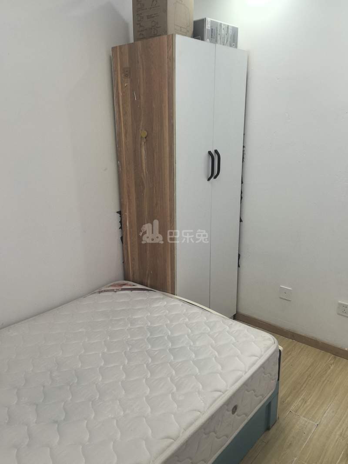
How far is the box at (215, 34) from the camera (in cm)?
217.4
